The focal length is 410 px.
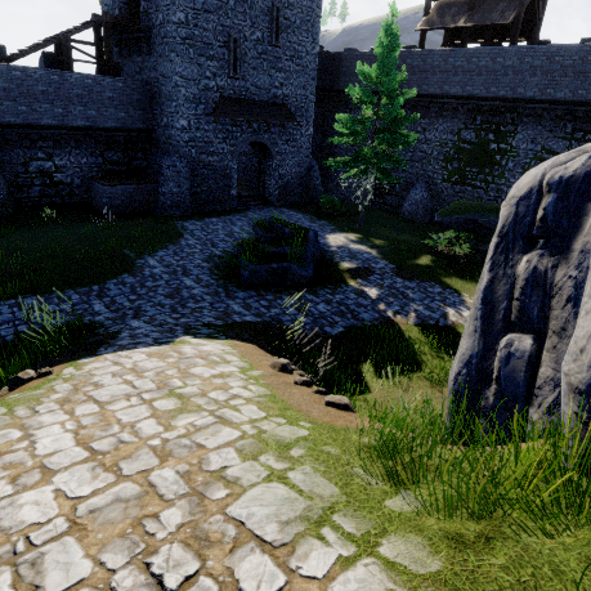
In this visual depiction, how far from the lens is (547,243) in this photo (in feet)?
15.4

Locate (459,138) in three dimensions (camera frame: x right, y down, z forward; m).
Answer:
(10.22, -9.82, 24.54)

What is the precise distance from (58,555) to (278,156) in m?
26.7

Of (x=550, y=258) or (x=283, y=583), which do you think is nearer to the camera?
(x=283, y=583)

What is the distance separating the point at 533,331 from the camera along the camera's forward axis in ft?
14.7

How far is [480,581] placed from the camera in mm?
1836

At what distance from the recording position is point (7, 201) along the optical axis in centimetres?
2053

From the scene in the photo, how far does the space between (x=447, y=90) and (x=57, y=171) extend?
22630mm

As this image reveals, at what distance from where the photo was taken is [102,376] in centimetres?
545

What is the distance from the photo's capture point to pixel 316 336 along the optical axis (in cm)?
1131

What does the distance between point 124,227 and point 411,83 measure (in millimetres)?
19613

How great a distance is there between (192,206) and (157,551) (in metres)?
22.8

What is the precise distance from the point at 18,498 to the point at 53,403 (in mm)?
1845

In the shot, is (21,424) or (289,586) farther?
(21,424)

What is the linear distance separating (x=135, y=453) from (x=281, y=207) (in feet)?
81.2

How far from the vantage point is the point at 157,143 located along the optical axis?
2416 cm

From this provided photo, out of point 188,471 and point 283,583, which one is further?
point 188,471

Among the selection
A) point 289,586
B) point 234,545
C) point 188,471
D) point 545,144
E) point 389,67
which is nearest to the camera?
point 289,586

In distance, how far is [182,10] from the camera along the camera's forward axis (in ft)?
65.3

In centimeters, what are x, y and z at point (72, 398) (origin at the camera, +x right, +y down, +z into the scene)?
(-234, 108, 461)

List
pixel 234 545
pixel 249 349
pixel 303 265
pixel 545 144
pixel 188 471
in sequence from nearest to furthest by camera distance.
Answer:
pixel 234 545 → pixel 188 471 → pixel 249 349 → pixel 303 265 → pixel 545 144

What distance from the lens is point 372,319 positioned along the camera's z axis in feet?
41.8

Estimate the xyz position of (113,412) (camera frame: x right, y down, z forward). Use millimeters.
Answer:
(-1730, 1114, 4165)
